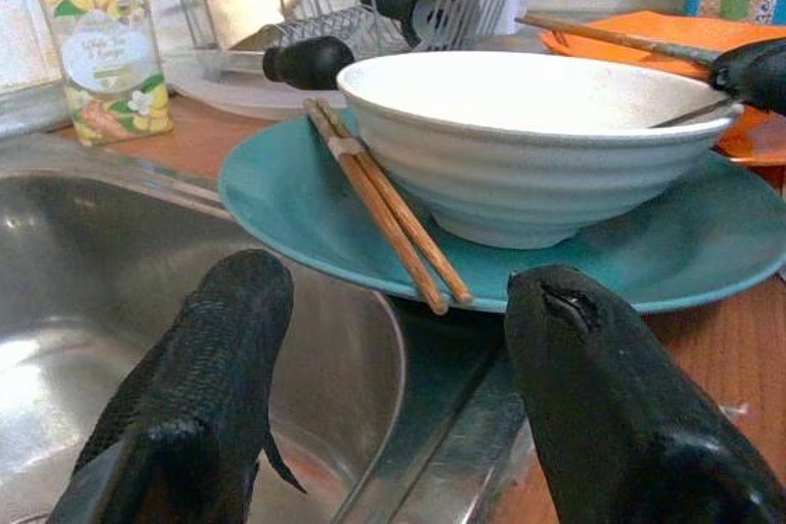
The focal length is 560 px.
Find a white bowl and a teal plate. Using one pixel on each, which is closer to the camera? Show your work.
White bowl: pixel (525, 150), depth ≈ 17.9 cm
Teal plate: pixel (704, 241), depth ≈ 21.9 cm
Comparison: 17.9 < 21.9
Closer: white bowl
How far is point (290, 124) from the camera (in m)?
0.321
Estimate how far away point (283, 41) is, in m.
0.550
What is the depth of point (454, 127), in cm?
18.1
